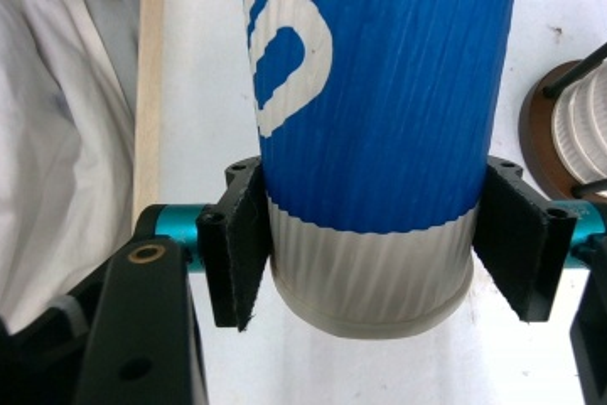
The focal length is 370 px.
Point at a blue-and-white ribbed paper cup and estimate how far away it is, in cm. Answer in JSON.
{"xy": [376, 71], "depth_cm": 6.7}
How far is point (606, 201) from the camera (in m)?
0.220
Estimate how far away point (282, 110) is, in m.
0.077
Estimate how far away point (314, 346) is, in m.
0.186
